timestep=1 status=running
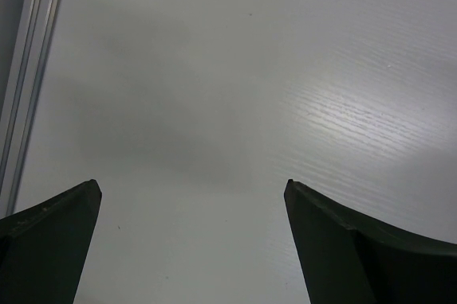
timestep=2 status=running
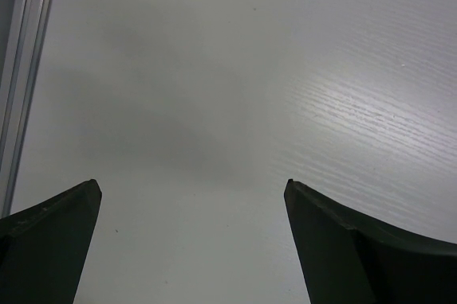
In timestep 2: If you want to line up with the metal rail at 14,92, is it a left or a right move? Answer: Left.
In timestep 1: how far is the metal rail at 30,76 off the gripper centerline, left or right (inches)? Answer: 6.3 in left.
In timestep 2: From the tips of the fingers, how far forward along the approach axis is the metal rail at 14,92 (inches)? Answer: 5.9 in.
